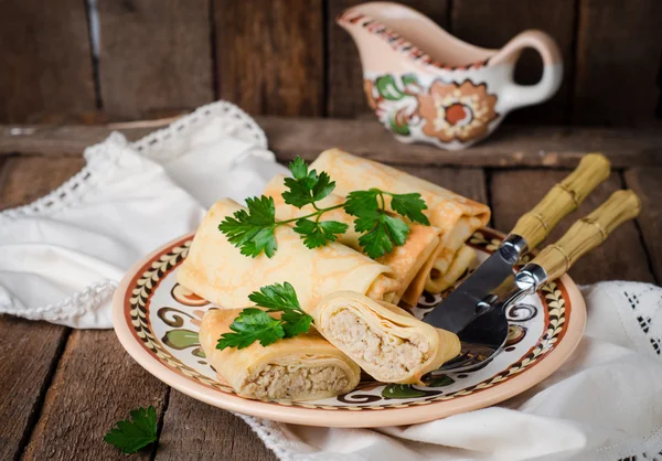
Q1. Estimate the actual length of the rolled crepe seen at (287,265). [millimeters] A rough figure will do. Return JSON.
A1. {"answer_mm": 114}

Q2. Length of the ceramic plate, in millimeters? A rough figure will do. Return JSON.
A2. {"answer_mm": 227}

